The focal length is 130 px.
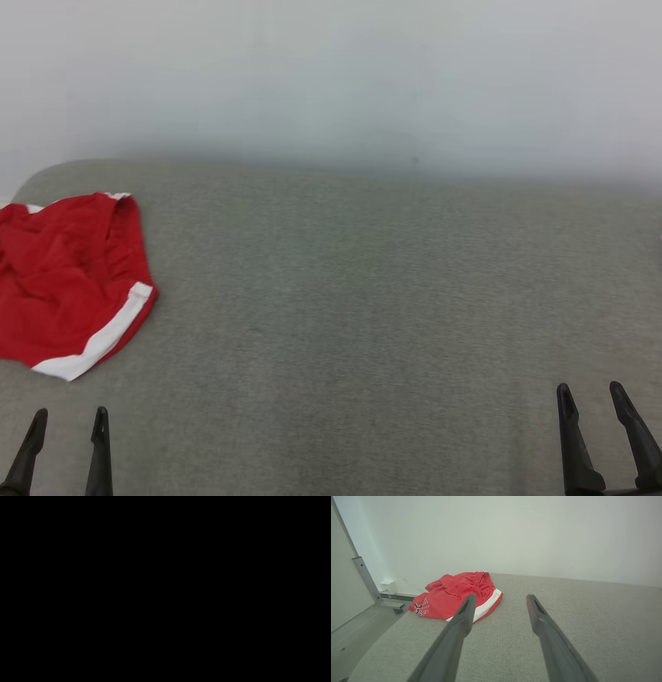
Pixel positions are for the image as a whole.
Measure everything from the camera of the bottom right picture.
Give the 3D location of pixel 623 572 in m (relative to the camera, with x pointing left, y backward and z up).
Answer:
(-0.647, -0.604, 0.109)

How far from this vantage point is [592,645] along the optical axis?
22.5cm

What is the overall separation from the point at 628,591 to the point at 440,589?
0.608 meters

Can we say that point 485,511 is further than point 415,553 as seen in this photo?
No

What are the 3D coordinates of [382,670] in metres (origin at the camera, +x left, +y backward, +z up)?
(0.198, -0.204, -0.133)

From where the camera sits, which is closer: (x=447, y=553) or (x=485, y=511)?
(x=485, y=511)

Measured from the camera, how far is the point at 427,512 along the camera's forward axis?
0.607m

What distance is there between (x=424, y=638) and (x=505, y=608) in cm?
18.7

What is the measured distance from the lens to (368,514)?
64.7 centimetres

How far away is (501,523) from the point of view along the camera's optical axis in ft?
1.926

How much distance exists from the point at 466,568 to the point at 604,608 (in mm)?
637

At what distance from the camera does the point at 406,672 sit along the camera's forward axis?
0.657 feet

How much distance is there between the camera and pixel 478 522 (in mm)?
599

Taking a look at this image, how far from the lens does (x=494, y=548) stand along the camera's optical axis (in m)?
0.646

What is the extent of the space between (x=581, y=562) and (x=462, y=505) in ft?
2.113

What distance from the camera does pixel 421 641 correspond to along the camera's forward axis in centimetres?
24.3

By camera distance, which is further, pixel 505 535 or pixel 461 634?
pixel 505 535
